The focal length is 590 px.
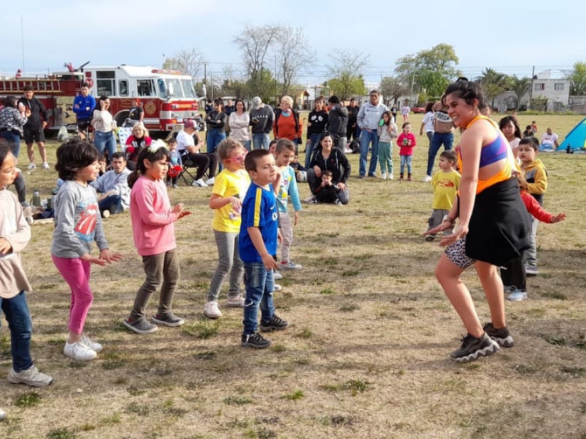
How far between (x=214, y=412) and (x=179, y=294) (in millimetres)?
2345

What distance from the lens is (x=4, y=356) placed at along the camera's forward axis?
4288mm

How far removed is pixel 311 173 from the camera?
34.1 feet

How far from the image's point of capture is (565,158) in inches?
715

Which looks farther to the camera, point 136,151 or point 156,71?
point 156,71

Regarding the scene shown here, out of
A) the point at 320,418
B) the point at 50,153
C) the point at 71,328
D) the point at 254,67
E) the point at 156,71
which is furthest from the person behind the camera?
the point at 254,67

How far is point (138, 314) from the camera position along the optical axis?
15.6 feet

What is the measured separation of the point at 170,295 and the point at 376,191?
298 inches

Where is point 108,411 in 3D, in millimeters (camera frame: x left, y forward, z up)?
(1100, 3540, -1145)

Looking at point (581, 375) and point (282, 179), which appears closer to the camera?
point (581, 375)

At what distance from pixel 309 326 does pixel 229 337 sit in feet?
2.24

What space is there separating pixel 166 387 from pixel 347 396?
1.17 metres

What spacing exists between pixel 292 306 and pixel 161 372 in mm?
1606

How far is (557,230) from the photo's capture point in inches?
328

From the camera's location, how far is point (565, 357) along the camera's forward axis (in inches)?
168

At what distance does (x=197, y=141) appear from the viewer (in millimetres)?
13350

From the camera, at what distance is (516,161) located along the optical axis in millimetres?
5482

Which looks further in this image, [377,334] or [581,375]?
[377,334]

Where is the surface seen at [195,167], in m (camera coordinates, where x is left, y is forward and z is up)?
(2.12, 12.87, 1.13)

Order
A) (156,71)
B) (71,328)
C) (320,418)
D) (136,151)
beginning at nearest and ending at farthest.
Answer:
1. (320,418)
2. (71,328)
3. (136,151)
4. (156,71)

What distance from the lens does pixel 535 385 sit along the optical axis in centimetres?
386

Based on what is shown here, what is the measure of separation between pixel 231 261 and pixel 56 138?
1963 centimetres

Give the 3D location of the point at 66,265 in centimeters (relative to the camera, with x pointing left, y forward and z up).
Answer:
(152, 400, -31)
